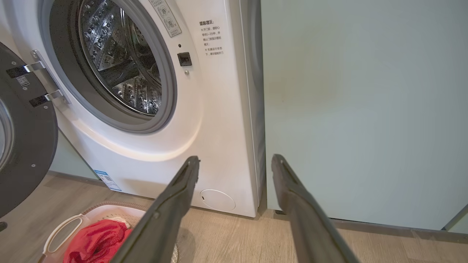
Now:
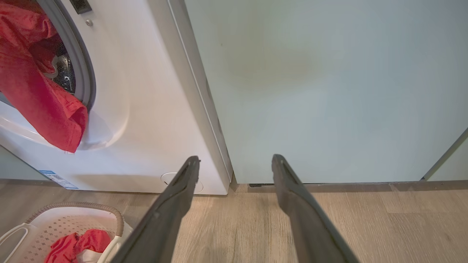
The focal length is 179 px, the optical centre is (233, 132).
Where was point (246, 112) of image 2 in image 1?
[289, 149]
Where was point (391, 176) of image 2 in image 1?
[412, 222]
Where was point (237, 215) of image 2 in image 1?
[262, 238]
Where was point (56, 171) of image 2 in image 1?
[109, 173]
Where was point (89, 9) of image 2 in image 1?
[190, 64]
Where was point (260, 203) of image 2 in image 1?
[284, 230]
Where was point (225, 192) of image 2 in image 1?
[254, 214]
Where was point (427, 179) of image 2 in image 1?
[448, 229]
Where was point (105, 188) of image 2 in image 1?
[145, 194]
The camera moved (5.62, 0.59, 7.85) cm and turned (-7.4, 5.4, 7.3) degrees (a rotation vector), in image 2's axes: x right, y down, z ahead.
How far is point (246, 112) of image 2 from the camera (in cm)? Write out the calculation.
Same point in image 1: (289, 149)
Lens distortion: small
Without the rotation = (289, 149) rotated by (7.4, -5.4, -7.3) degrees = (271, 120)
Parallax in x = 271 - 246 = 25 px
Pixels from centre = 271 - 233 = 38 px
Depth = (focal length * move right - pixels from centre * move ahead) / parallax = (179 * 5.62 - 38 * 7.85) / 25 = (1005.98 - 298.3) / 25 = 707.68 / 25 = 28.3 cm
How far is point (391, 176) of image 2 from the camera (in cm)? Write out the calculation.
Same point in image 1: (412, 222)
Lens distortion: too large to triangulate
Depth ≈ 37.2 cm
